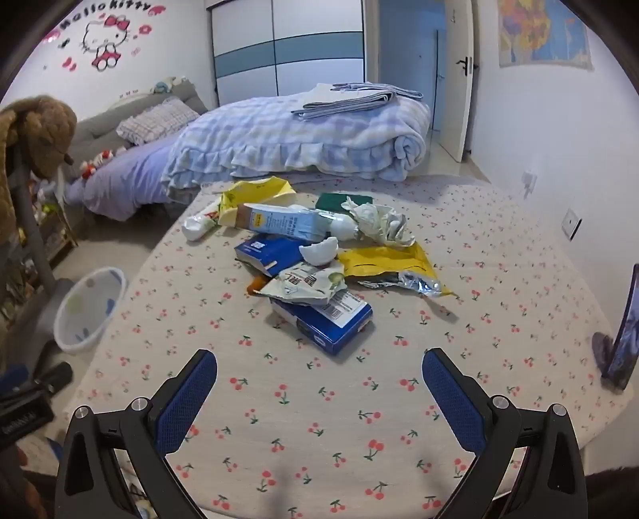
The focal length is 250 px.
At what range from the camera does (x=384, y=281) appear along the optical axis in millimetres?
270

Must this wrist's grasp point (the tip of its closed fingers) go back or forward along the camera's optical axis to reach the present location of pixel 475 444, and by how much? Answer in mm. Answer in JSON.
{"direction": "back", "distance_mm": 75}

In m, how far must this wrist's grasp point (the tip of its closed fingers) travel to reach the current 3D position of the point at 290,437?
0.09

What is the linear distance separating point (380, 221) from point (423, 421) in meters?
0.23

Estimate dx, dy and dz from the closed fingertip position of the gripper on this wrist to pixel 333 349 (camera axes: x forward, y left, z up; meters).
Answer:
(0.078, -0.009, -0.022)

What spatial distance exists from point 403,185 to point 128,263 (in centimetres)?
109.1

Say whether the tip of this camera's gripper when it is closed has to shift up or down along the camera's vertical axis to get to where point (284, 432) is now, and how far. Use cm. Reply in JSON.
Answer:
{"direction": "down", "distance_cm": 8.0}

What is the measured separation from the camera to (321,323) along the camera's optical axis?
0.21 metres

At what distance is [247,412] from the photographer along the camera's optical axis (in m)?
0.17

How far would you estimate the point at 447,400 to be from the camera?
0.08m

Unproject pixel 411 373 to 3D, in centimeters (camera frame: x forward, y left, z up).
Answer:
(19.9, -8.0, -8.2)

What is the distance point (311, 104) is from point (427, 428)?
567 millimetres

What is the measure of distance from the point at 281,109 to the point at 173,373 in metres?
0.58

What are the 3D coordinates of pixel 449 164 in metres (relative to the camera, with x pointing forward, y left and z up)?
(1.750, -1.102, 1.009)

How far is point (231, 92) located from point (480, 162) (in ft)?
8.54

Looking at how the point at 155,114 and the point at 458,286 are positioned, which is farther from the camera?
the point at 155,114

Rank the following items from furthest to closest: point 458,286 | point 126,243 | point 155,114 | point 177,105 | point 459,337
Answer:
1. point 177,105
2. point 155,114
3. point 126,243
4. point 458,286
5. point 459,337

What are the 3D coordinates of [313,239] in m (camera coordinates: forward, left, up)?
(0.291, 0.010, 0.049)

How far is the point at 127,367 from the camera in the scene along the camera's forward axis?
0.19 m

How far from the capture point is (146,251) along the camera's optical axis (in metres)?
0.89

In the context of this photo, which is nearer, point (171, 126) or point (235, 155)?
point (235, 155)

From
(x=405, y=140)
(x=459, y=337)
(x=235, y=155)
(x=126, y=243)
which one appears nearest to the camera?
(x=459, y=337)

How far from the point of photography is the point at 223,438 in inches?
6.09

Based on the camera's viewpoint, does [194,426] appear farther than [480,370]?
No

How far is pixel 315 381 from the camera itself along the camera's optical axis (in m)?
0.20

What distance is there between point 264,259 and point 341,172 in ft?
0.95

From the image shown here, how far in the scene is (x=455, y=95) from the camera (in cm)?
161.4
